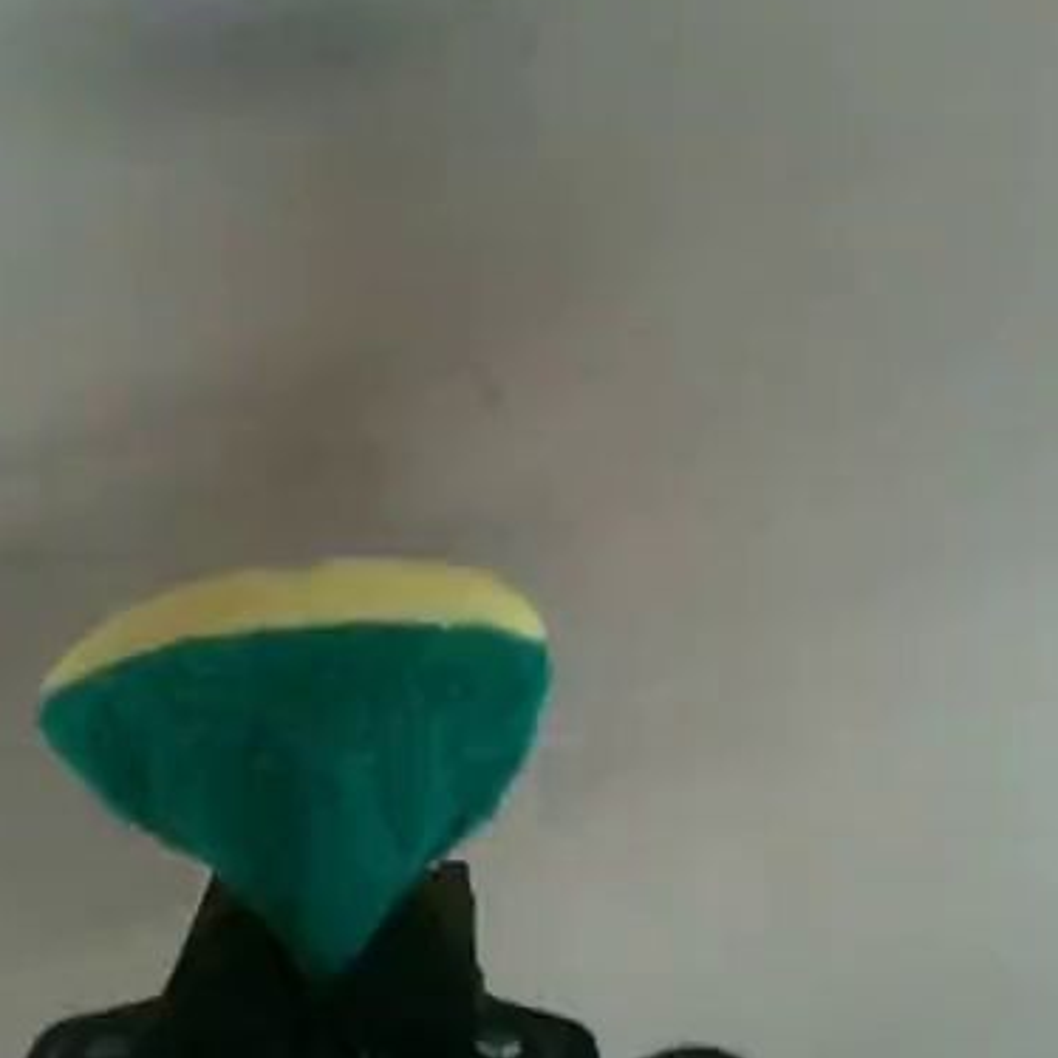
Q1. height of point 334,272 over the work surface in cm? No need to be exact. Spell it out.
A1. zero centimetres

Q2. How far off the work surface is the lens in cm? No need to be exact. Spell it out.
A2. twenty-two centimetres

